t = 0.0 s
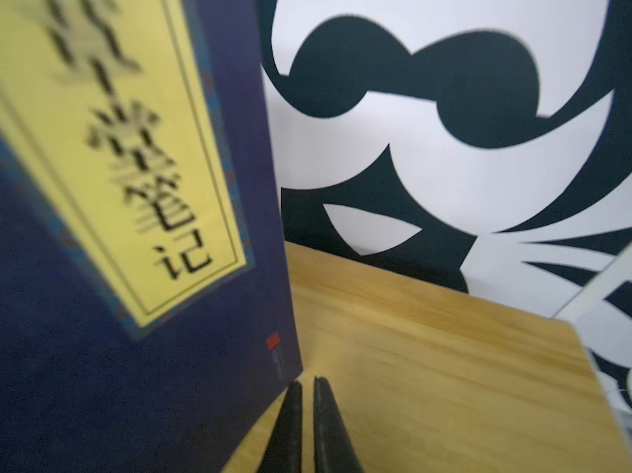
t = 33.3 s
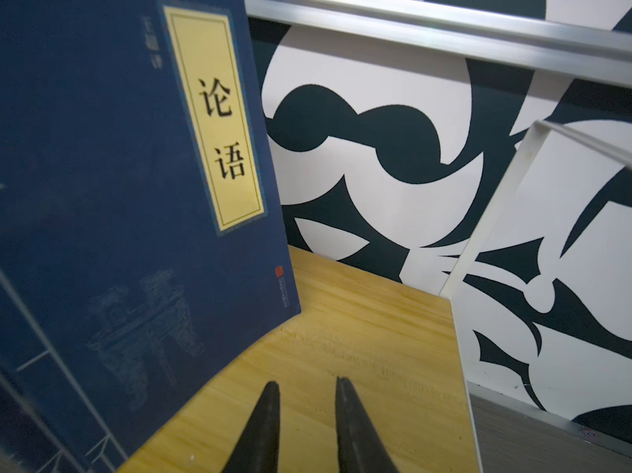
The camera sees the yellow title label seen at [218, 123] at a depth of 13.8 centimetres.
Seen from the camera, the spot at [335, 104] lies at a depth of 32.1 centimetres.
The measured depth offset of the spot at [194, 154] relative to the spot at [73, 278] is 2.5 centimetres.
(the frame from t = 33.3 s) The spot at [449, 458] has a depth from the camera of 14.9 centimetres.
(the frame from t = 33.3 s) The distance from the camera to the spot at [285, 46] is 30.8 centimetres.
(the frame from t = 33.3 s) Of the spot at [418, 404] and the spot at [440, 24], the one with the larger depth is the spot at [440, 24].
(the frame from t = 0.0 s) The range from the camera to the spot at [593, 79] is 19.7 centimetres.
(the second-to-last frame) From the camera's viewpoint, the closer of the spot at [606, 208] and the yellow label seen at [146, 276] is the yellow label seen at [146, 276].
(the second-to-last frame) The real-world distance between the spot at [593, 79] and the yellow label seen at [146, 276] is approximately 30.2 centimetres.
